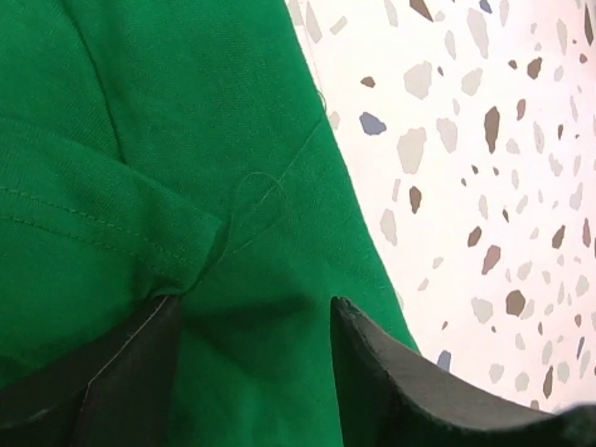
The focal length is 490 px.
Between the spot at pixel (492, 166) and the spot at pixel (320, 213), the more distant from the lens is the spot at pixel (492, 166).
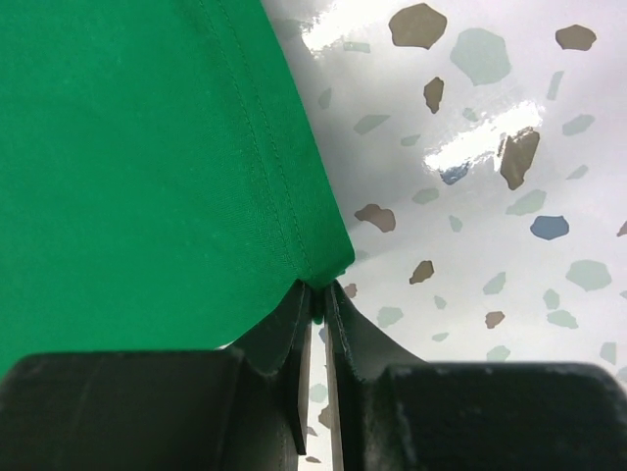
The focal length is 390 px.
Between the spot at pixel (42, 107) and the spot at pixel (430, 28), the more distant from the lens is the spot at pixel (42, 107).
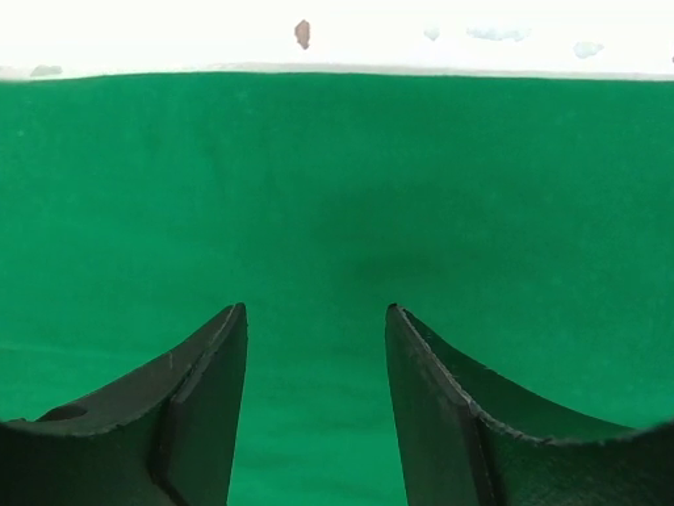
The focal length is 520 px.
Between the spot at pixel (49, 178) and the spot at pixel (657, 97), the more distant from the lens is the spot at pixel (49, 178).
